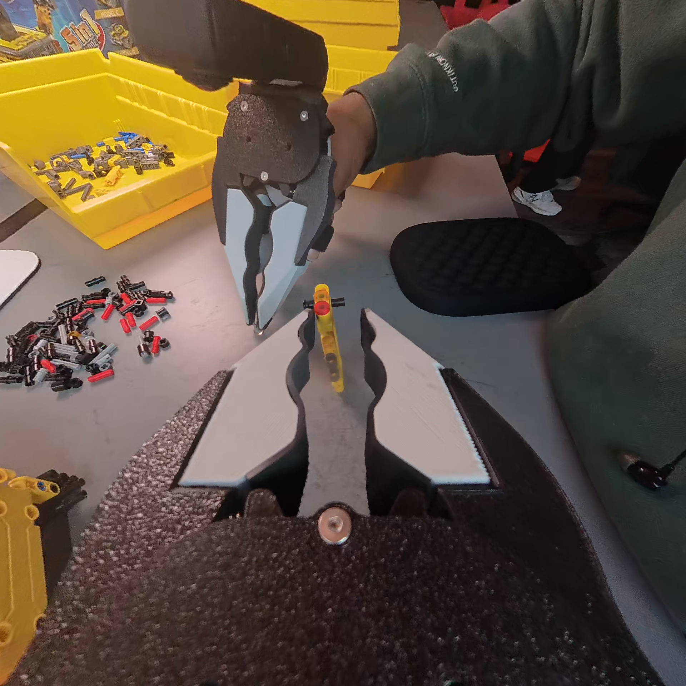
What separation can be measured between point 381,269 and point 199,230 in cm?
21.7

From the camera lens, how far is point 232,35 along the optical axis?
4.57 inches

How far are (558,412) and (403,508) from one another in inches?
8.31

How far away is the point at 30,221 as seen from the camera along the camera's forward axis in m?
0.340

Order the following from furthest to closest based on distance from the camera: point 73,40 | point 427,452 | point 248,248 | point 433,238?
point 73,40, point 433,238, point 248,248, point 427,452

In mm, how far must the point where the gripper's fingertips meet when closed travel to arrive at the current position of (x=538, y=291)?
208

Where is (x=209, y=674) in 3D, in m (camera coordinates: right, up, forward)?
(-0.017, -0.043, 0.037)

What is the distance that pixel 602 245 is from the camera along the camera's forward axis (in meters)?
1.545

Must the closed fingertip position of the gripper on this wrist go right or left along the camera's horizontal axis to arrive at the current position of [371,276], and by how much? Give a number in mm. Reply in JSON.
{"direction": "right", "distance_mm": 29}

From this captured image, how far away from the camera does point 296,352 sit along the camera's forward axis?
103mm

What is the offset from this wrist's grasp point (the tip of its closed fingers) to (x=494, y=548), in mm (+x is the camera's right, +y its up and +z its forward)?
(26, -50, -103)

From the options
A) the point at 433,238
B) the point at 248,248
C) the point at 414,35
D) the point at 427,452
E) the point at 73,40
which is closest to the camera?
the point at 427,452

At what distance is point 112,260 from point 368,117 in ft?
0.942

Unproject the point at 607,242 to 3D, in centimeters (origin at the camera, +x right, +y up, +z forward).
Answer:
(143.1, 54.2, 155.7)

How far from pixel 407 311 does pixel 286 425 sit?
0.690 feet

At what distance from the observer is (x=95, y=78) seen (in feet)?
1.370

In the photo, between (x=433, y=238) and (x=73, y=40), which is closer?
(x=433, y=238)

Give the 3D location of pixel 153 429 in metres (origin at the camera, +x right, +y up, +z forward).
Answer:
(-0.131, -0.060, 0.199)

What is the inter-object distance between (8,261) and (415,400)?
0.427 metres

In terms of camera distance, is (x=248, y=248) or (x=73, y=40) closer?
(x=248, y=248)

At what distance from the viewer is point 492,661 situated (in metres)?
0.038

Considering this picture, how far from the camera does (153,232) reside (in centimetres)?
33.0

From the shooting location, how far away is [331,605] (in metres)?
0.043

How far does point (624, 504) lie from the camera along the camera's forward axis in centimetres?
16.1

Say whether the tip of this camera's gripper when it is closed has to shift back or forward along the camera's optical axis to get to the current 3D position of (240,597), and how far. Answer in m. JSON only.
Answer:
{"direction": "back", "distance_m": 0.109}

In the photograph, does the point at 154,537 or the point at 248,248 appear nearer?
the point at 154,537

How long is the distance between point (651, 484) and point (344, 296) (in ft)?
0.774
